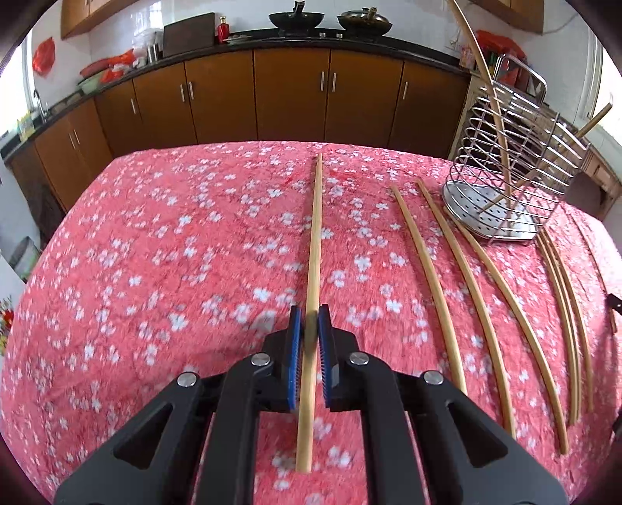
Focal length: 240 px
pixel x=411, y=146 depth estimate: 121cm
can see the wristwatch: no
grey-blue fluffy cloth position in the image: can't see any grey-blue fluffy cloth
